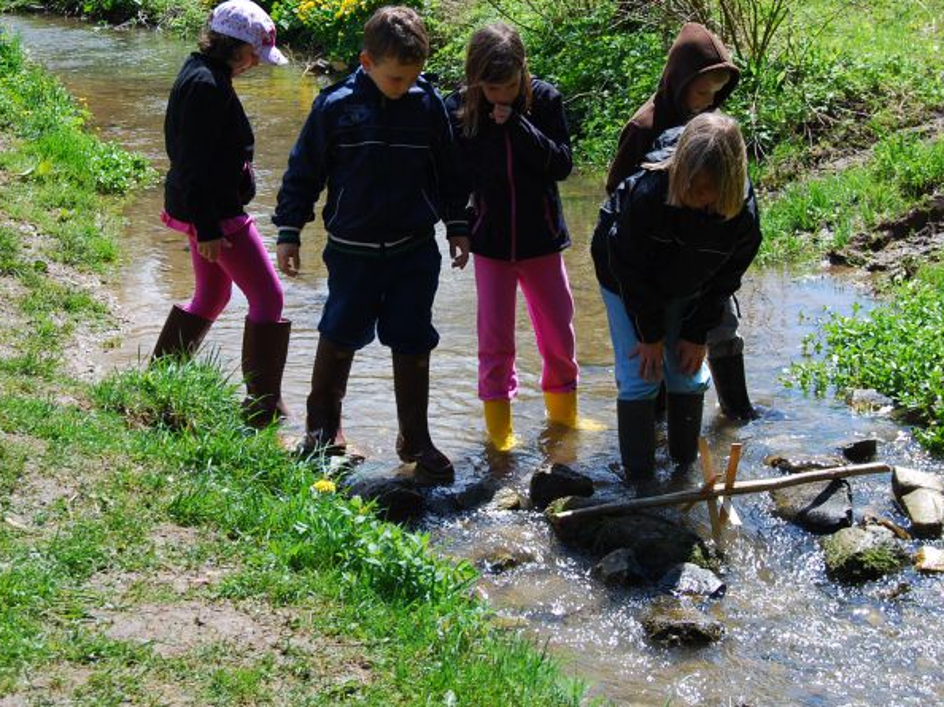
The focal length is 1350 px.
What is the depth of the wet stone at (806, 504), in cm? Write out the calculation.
Edge pixels: (773, 513), (853, 497)
Physical size ≈ 32.4 cm
Apparent size = sqrt((853 - 773)^2 + (513 - 497)^2) = 82 px
Distance from the camera = focal length * physical size / apparent size = 1350 * 32.4 / 82 = 533.4 cm
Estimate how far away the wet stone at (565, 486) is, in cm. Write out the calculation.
Edge pixels: (529, 499), (593, 481)
Physical size ≈ 27.2 cm
Apparent size = sqrt((593 - 529)^2 + (499 - 481)^2) = 66 px
Distance from the camera = focal length * physical size / apparent size = 1350 * 27.2 / 66 = 556.4 cm
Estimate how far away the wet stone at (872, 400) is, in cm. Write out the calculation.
Edge pixels: (846, 399), (893, 401)
Physical size ≈ 22.7 cm
Apparent size = sqrt((893 - 846)^2 + (401 - 399)^2) = 47 px
Distance from the camera = focal length * physical size / apparent size = 1350 * 22.7 / 47 = 652.0 cm
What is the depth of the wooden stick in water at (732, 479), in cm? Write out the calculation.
Edge pixels: (732, 443), (731, 526)
Physical size ≈ 31.3 cm
Apparent size = sqrt((732 - 731)^2 + (526 - 443)^2) = 83 px
Distance from the camera = focal length * physical size / apparent size = 1350 * 31.3 / 83 = 509.1 cm
